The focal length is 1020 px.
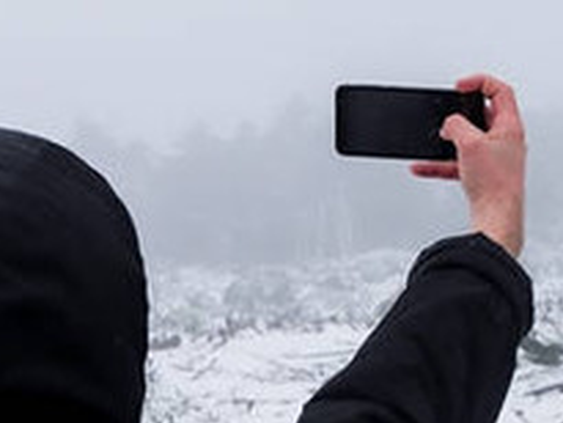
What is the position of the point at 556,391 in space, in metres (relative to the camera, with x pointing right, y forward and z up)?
(3.32, 12.15, -2.17)

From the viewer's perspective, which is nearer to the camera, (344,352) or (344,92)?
(344,92)

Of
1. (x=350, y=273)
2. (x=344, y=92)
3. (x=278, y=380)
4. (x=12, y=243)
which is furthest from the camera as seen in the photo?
(x=350, y=273)

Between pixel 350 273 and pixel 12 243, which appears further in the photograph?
pixel 350 273

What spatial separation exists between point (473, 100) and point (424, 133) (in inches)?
4.5

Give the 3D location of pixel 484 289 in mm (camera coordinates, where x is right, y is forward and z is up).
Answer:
(287, 1426, -110)

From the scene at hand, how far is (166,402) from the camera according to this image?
9700mm

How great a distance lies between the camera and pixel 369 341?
1392 mm

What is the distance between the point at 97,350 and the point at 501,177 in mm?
923

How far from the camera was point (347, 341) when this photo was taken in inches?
686

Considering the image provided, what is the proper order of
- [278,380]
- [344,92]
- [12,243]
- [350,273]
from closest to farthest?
[12,243] < [344,92] < [278,380] < [350,273]

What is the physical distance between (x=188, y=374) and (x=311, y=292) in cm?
1616

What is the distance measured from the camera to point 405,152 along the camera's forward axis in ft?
6.10

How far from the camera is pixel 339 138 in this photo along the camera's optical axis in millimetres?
1912

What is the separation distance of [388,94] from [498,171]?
30cm

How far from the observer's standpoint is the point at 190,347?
1854 cm

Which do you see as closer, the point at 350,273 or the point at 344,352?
the point at 344,352

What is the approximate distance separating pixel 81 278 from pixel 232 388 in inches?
514

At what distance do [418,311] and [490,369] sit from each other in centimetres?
13

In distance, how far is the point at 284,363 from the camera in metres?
15.6

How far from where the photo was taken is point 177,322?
1011 inches

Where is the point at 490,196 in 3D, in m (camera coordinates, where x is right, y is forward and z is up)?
(0.34, 1.63, 0.02)

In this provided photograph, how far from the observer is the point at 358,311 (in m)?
24.6
